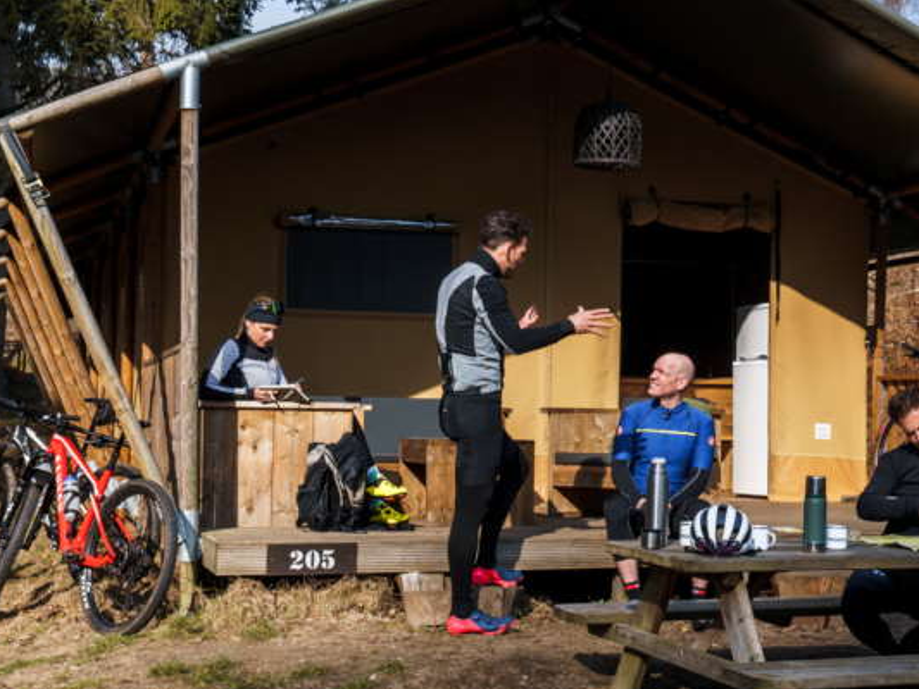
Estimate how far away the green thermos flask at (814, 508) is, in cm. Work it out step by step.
Opposite edges: (815, 475), (815, 551)
Actual size: about 23.9 cm
Size in pixels = 551 - 475 = 76 px
Focal length: about 1330 px
Distance from the camera = focal length * actual size / size in pixels = 1330 * 23.9 / 76 = 418.2 cm
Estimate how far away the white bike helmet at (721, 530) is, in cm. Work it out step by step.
Opposite edges: (691, 530), (751, 530)
Actual size: about 18.0 cm
Size in pixels = 751 - 691 = 60 px
Distance from the camera = focal length * actual size / size in pixels = 1330 * 18.0 / 60 = 399.0 cm
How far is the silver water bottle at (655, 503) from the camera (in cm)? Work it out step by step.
Opposite edges: (660, 457), (655, 549)
Actual size: about 29.7 cm
Size in pixels = sqrt((660 - 655)^2 + (549 - 457)^2) = 92 px
Distance from the camera = focal length * actual size / size in pixels = 1330 * 29.7 / 92 = 429.4 cm
